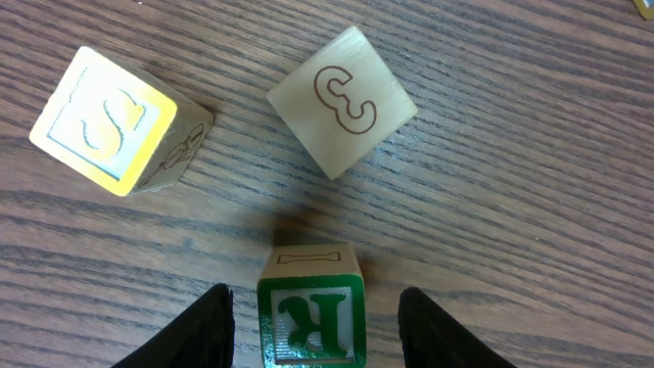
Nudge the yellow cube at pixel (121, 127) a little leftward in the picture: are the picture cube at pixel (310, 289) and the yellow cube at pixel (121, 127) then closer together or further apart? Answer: Further apart.
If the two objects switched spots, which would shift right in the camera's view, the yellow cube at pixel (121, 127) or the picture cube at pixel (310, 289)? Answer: The yellow cube.
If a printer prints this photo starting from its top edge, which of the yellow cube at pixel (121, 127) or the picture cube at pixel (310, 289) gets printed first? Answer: The yellow cube.
